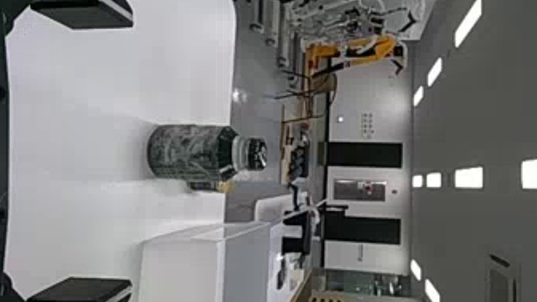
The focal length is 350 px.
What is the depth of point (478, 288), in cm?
439.1
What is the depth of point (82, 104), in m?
0.300
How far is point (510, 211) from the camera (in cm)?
366.2
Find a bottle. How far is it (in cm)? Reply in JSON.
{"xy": [195, 152], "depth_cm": 38.2}
